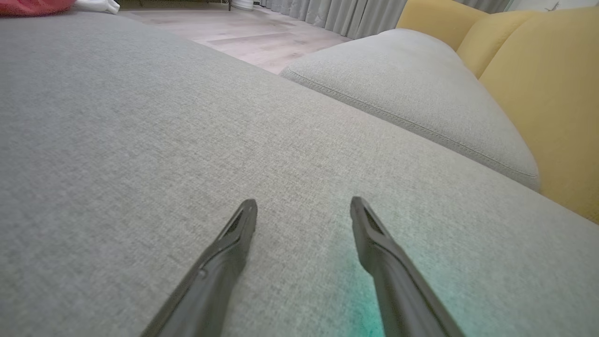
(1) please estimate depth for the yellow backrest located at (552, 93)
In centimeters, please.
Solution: Close to 52.6 cm.
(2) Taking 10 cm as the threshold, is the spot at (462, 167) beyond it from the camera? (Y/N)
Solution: Y
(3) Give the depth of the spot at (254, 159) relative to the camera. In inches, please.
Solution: Maybe 5.4 in.
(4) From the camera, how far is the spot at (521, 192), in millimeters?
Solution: The depth is 211 mm.
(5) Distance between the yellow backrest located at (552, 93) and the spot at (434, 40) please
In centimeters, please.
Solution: It's about 147.3 cm.
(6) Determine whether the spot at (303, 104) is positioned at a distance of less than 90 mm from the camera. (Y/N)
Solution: N
